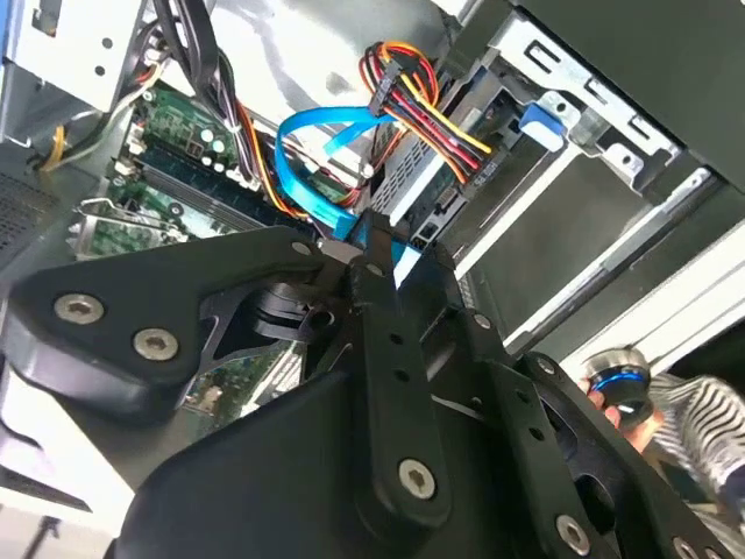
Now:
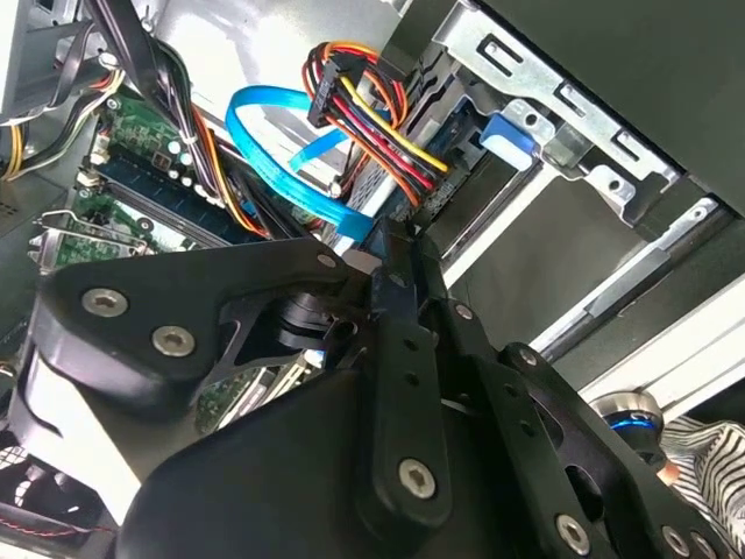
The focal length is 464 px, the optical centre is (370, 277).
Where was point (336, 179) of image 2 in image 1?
[368, 161]
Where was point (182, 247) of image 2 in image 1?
[212, 230]
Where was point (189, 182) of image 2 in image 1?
[221, 168]
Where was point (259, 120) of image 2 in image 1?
[283, 108]
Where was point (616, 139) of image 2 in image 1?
[631, 122]
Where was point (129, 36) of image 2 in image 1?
[202, 39]
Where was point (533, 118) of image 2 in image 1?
[563, 106]
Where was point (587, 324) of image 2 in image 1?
[602, 277]
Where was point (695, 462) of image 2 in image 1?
[676, 416]
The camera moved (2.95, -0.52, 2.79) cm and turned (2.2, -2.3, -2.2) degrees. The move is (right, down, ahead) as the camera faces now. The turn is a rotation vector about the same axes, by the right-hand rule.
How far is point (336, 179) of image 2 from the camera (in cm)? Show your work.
In image 1: (368, 161)
Lens distortion: small
Corrected for the turn = (368, 161) rotated by (-2.2, 2.3, 2.2) degrees = (391, 180)
Shift in x = 391 − 336 = 55 px
Pixels from centre = 391 − 370 = 21 px
Depth = (focal length × move right − pixels from centre × move ahead) ÷ shift = (464 × 2.95 − 21 × 2.79) ÷ 55 = (1368.8 − 58.59) ÷ 55 = 1310.21 ÷ 55 = 23.8 cm
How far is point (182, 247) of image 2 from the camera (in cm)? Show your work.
In image 1: (212, 230)
Lens distortion: small
Corrected for the turn = (212, 230) rotated by (-2.2, 2.3, 2.2) degrees = (235, 243)
Shift in x = 235 − 182 = 53 px
Pixels from centre = 235 − 370 = -135 px
Depth = (focal length × move right − pixels from centre × move ahead) ÷ shift = (464 × 2.95 − (-135) × 2.79) ÷ 53 = (1368.8 − (-376.65)) ÷ 53 = 1745.45 ÷ 53 = 32.9 cm
